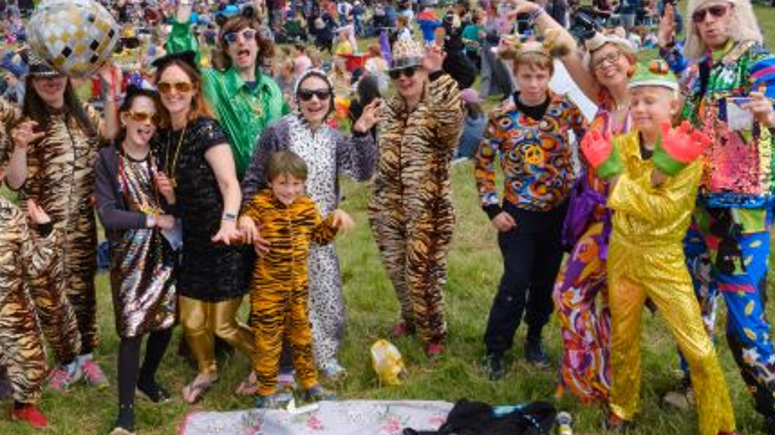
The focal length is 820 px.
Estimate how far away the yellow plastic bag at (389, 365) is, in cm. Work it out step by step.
Opposite edges: (382, 338), (393, 385)
Physical span ≈ 29.2 cm
Span in pixels = sqrt((393 - 382)^2 + (385 - 338)^2) = 48 px
Depth = focal length * physical span / span in pixels = 820 * 29.2 / 48 = 498.8 cm
